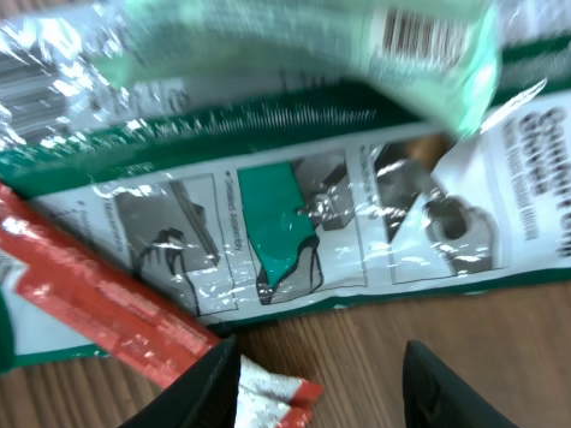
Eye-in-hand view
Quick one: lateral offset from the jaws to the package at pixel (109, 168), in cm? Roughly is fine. 8 left
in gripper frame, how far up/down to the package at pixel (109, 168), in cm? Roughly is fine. 3 up
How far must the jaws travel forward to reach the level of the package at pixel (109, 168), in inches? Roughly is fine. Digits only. 3
